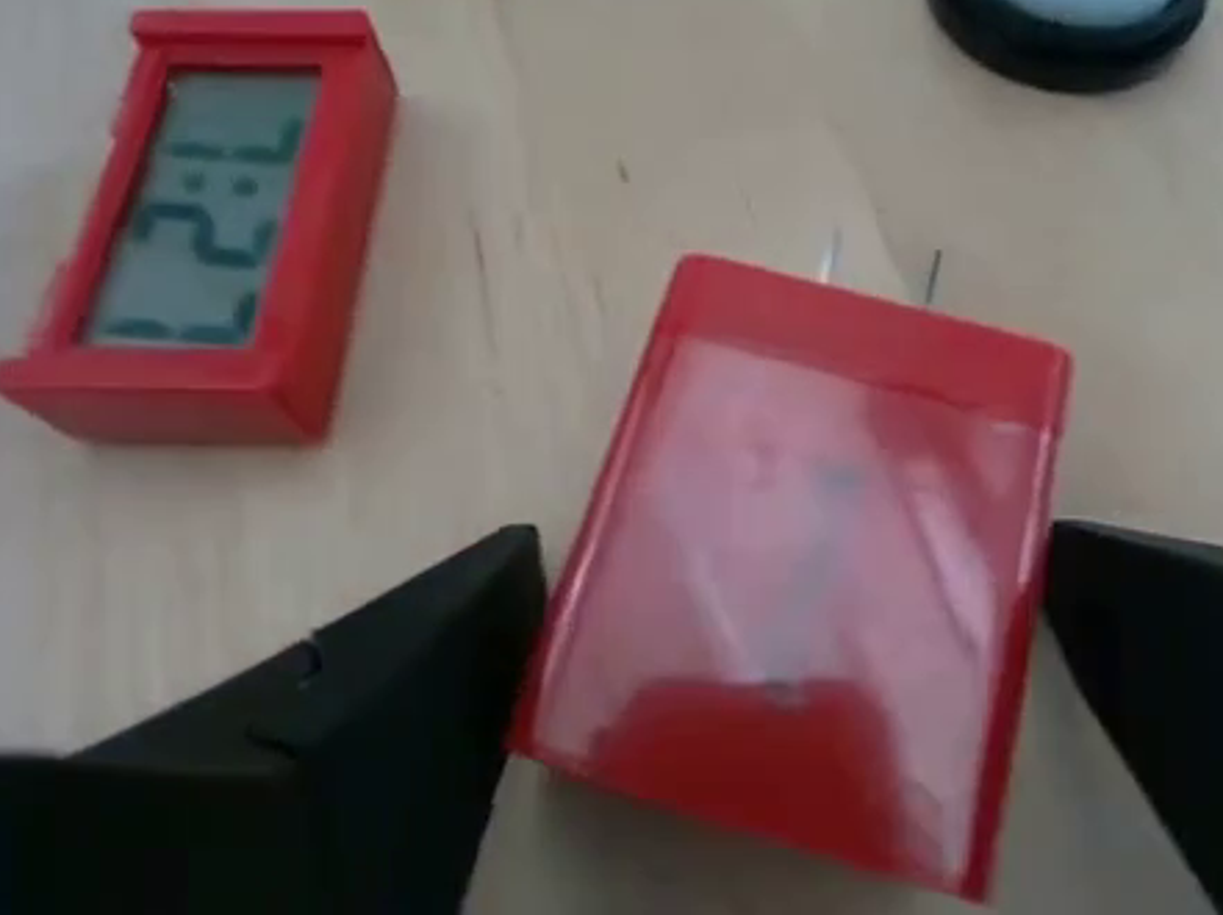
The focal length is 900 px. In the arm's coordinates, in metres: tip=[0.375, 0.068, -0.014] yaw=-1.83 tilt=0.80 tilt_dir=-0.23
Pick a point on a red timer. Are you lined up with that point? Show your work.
Red timer: at (195, 328)
Spot straight below the gripper: (804, 564)
Error right in the picture ≈ -0.075 m
Error up in the picture ≈ 0.027 m
Picture right, in the arm's axes = (cos(yaw), sin(yaw)) = (cos(-1.83), sin(-1.83)) = (-0.256, -0.967)
Picture up, in the arm's axes = (-sin(yaw), cos(yaw)) = (0.967, -0.256)
Move = error right × picture right + error up × picture up = -0.075 × (-0.256, -0.967) + 0.027 × (0.967, -0.256) = (0.045, 0.066) m
Target = tip + move = (0.375, 0.068) + (0.045, 0.066) = (0.420, 0.134) m
Length of the move = √(0.045² + 0.066²) = 0.080 m
Lined up (within 0.02 m)? 0.080 ≥ 0.02, so no
